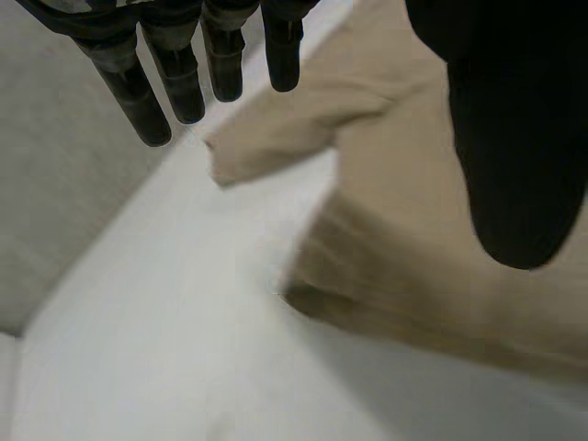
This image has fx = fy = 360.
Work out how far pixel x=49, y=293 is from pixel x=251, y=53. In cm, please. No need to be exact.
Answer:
63 cm
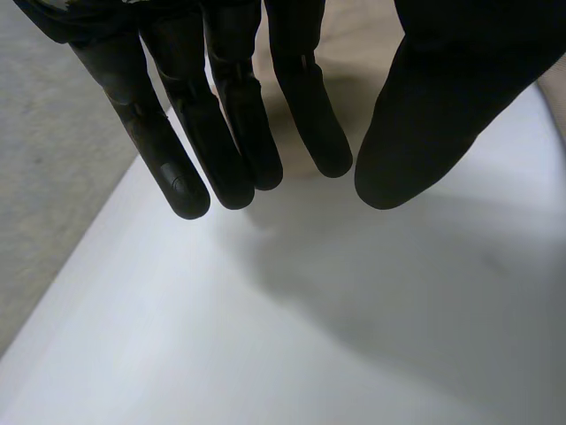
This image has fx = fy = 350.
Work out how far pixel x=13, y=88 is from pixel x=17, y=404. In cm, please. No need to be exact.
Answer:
37 cm
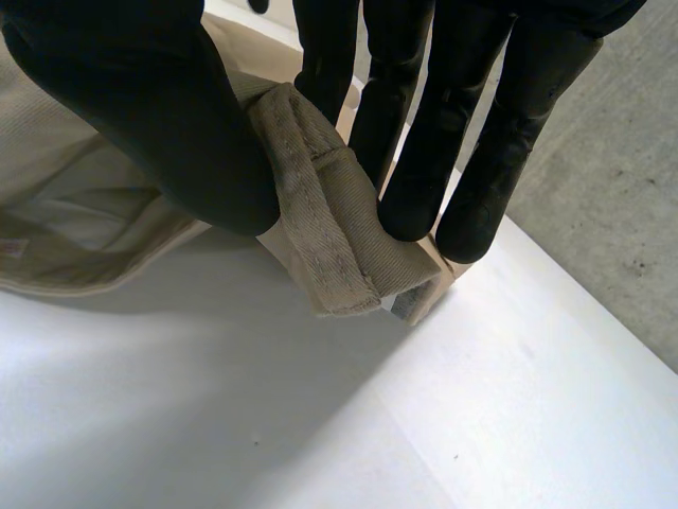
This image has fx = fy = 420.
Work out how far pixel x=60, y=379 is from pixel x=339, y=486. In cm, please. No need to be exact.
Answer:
12 cm
